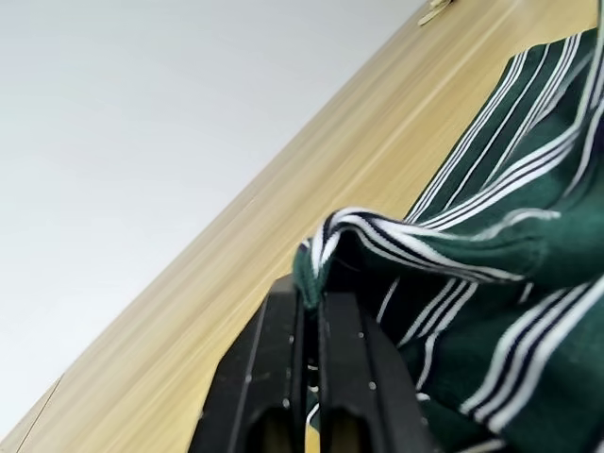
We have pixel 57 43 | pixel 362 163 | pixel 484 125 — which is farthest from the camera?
pixel 57 43

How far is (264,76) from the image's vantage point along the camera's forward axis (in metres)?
0.575

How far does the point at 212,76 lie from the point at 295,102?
17.0 centimetres

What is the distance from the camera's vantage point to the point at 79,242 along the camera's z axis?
0.512 meters

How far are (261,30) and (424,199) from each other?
1.783 ft

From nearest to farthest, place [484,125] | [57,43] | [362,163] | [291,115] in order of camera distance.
[484,125], [362,163], [57,43], [291,115]

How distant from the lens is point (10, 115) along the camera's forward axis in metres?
0.435

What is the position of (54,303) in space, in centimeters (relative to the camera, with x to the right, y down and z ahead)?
(-45.6, 11.0, 51.6)

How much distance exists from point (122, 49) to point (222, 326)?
19.73 inches

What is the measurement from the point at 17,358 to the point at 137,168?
40.5 centimetres

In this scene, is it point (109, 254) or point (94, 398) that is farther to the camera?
point (109, 254)

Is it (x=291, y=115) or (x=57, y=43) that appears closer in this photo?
(x=57, y=43)

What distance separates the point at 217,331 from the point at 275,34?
57.5 cm

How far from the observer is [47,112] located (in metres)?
0.454

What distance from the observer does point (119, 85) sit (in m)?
0.484

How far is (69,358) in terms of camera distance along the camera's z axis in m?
0.544

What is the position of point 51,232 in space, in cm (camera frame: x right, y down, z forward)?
(-43.9, -1.7, 49.2)

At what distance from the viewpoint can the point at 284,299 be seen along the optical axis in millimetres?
73

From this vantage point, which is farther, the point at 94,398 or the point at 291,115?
the point at 291,115

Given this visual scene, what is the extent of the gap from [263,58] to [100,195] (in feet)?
1.322

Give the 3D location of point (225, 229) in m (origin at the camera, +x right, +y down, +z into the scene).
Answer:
(-0.143, -0.023, 0.502)

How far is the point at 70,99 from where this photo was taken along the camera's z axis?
463 mm

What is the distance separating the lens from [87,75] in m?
0.464
